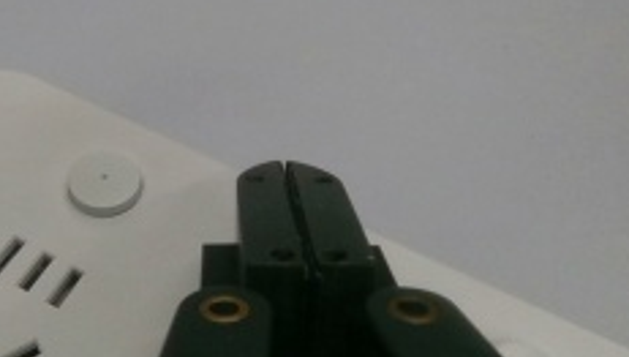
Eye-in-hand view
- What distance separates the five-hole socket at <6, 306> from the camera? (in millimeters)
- About 94 millimeters from the camera.
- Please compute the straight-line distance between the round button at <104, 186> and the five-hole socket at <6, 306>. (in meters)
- That's roughly 0.028 meters.
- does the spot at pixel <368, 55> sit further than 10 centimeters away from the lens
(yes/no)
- Yes
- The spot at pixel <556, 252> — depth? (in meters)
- That's 0.166 meters.
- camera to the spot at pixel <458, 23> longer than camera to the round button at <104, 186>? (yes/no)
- Yes
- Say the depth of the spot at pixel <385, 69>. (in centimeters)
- Looks like 19.5 centimeters.
